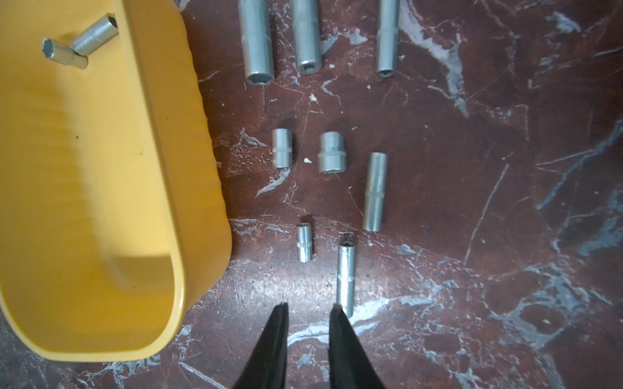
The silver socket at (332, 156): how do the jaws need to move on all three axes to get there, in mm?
right: 15, up: 45 and forward: 69
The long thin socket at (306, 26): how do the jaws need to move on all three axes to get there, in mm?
left: 2, up: 113 and forward: 100
